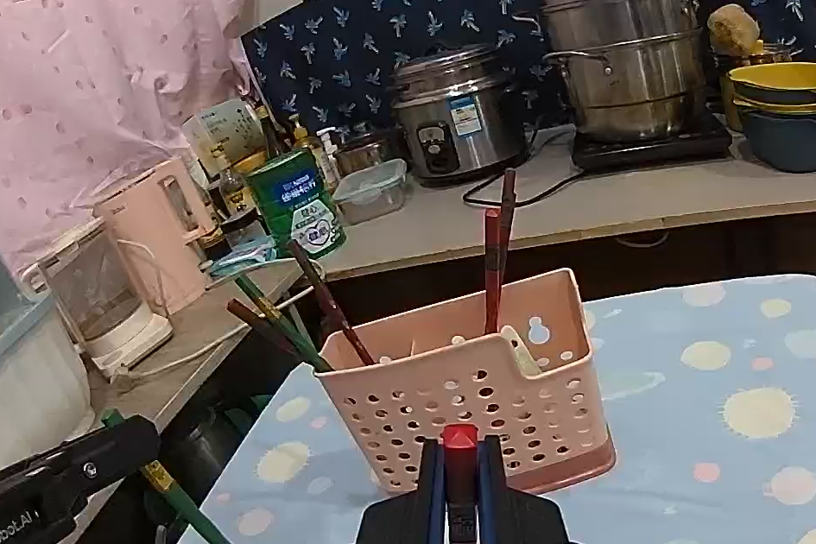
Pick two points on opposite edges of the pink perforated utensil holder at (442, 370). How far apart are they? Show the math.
Physical size: about 17.9 cm
Edge pixels: (353, 436), (594, 369)
Size in the image = sqrt((594 - 353)^2 + (436 - 369)^2) = 250 px
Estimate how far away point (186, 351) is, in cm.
68.3
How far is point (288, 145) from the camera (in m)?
1.258
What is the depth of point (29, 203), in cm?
69.4
